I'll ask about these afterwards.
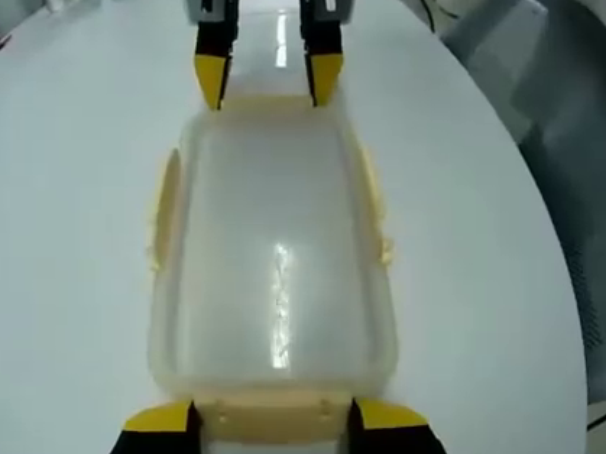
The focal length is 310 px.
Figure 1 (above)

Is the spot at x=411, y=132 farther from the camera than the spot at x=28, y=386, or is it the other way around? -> spot at x=411, y=132
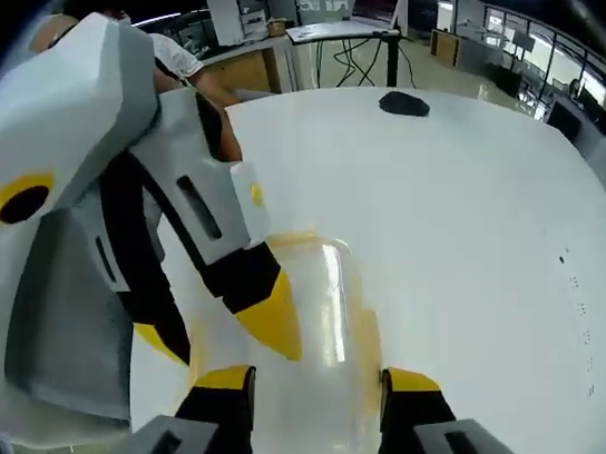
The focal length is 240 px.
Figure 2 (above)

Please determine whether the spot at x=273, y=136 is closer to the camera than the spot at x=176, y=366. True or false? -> False.
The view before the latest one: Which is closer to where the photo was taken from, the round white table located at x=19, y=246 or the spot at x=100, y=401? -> spot at x=100, y=401
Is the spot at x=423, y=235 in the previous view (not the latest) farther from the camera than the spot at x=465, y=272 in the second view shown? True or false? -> False.
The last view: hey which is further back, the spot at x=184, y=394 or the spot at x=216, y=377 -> spot at x=184, y=394
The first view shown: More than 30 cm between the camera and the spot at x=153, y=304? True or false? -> False.
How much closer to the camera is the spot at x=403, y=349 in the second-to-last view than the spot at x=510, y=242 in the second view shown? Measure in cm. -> 8.0
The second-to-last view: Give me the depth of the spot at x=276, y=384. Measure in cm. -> 12.0
